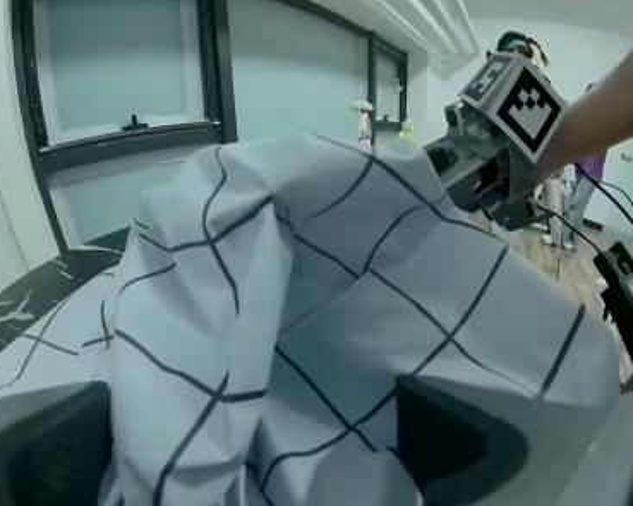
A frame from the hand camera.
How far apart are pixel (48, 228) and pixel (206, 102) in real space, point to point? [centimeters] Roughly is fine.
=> 94
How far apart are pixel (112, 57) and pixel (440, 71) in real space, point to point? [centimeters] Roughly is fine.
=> 381
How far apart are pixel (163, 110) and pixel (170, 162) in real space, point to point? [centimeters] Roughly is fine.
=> 25
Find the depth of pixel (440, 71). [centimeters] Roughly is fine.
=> 305
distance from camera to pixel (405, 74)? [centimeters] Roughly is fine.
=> 279
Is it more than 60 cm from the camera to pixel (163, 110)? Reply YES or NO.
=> YES
